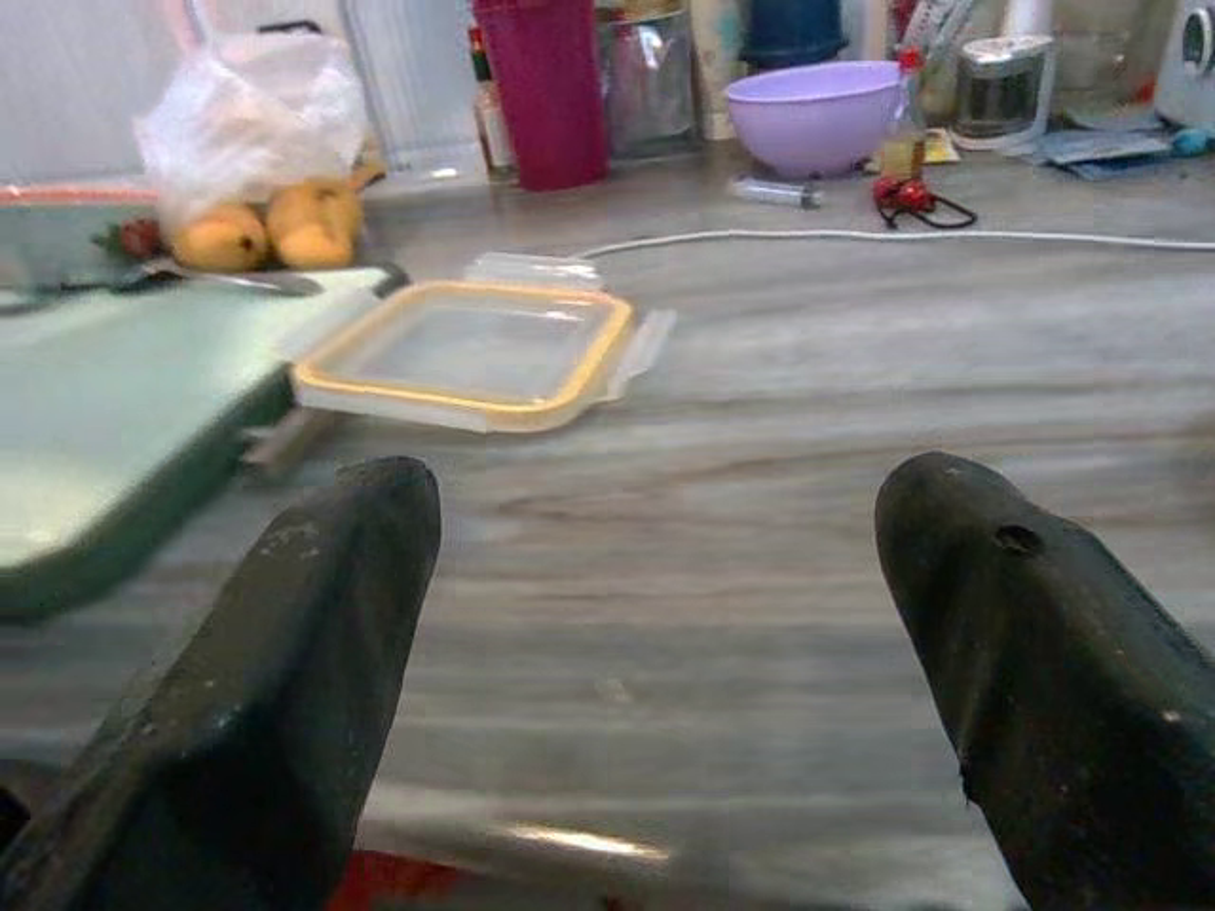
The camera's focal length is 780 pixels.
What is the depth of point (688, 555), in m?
0.24
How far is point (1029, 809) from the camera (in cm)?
7.0
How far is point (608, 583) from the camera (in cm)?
23.1
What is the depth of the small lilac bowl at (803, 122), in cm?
50.8
